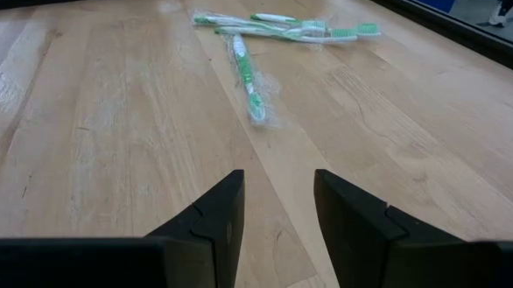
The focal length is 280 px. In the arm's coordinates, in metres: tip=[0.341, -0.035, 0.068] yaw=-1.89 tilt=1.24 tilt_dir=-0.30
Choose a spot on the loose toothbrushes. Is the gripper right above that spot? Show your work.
Loose toothbrushes: at (250, 69)
Where the gripper would land: (277, 268)
Offset right in the picture ≈ -0.015 m
Offset up in the picture ≈ 0.204 m
Picture right, in the arm's axes = (cos(yaw), sin(yaw)) = (cos(-1.89), sin(-1.89)) = (-0.314, -0.949)
Picture up, in the arm's axes = (-sin(yaw), cos(yaw)) = (0.949, -0.314)
Move = offset right × picture right + offset up × picture up = -0.015 × (-0.314, -0.949) + 0.204 × (0.949, -0.314) = (0.198, -0.050) m
New position = tip + move = (0.341, -0.035) + (0.198, -0.050) = (0.539, -0.085) m
Distance to move = √(0.198² + (-0.050)²) = 0.204 m
Lined up (within 0.02 m)? 0.204 ≥ 0.02, so no
